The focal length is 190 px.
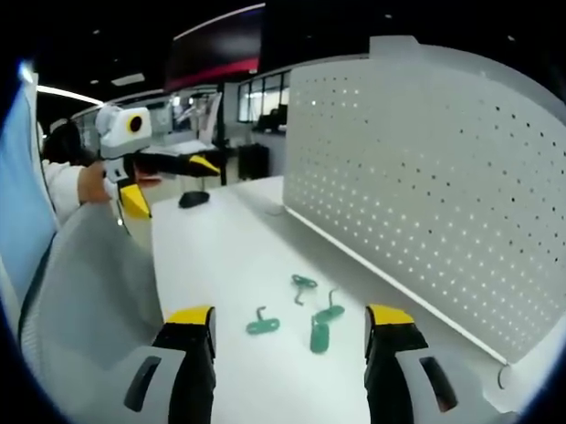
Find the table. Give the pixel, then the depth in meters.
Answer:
[268, 257], 0.358 meters

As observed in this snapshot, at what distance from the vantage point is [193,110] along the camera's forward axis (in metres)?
3.855

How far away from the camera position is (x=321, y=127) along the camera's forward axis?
0.352 metres

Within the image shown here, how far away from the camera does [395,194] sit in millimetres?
264

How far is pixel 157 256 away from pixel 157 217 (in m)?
0.176

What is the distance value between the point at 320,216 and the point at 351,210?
8.8cm

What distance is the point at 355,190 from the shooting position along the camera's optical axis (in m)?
0.328

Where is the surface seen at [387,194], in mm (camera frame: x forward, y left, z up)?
(276, -166, 29)

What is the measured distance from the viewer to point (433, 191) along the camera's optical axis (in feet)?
0.688

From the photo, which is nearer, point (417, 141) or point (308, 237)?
point (417, 141)

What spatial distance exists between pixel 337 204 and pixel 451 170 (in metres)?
0.229

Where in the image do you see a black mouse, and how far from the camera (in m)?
(189, 199), 0.512 m

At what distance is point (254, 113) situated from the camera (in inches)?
190.07

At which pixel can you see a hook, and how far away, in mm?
(318, 335), 213 mm

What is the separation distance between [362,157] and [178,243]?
40.1cm

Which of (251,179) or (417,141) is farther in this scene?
(251,179)

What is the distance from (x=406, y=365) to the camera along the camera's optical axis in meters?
0.039

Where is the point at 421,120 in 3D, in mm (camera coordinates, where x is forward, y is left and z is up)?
(195, -189, 129)

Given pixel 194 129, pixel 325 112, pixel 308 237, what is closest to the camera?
pixel 325 112

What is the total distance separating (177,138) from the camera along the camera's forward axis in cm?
343.1
